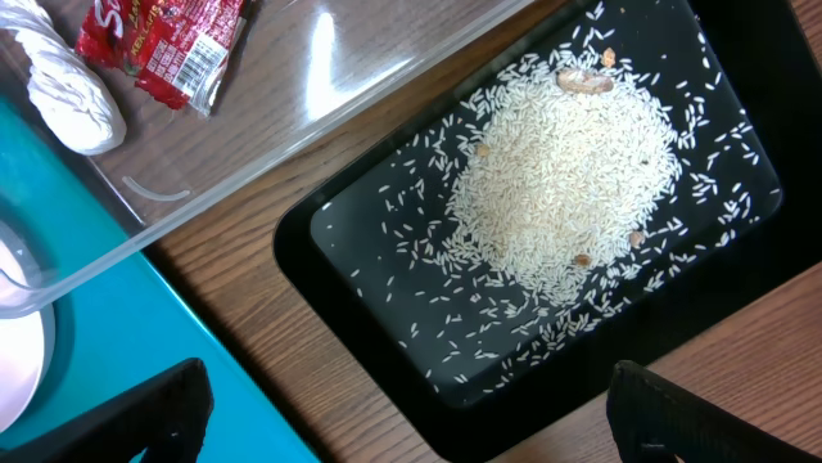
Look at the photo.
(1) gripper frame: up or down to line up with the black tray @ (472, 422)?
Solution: The gripper should go down.
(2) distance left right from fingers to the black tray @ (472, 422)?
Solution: Close to 4.2cm to the right.
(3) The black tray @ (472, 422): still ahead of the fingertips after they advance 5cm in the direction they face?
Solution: yes
